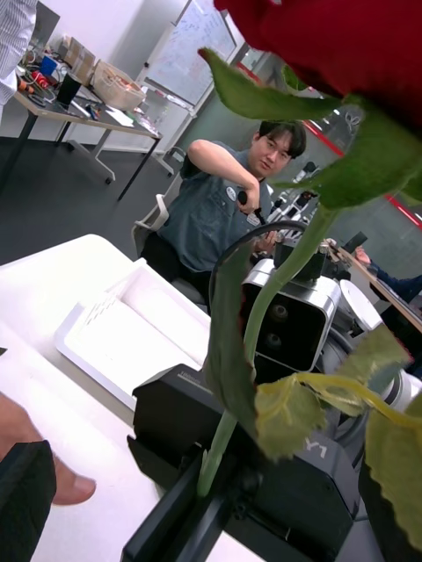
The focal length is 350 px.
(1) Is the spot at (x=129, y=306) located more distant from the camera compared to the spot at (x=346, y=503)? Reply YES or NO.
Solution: YES
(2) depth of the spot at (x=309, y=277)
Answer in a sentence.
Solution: By my estimate, the spot at (x=309, y=277) is 15.3 cm from the camera.
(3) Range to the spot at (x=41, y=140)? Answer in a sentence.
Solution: The spot at (x=41, y=140) appears at a camera distance of 316.5 cm.
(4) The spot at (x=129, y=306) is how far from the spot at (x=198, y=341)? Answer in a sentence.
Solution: The actual distance between the spot at (x=198, y=341) and the spot at (x=129, y=306) is close to 18.3 cm.
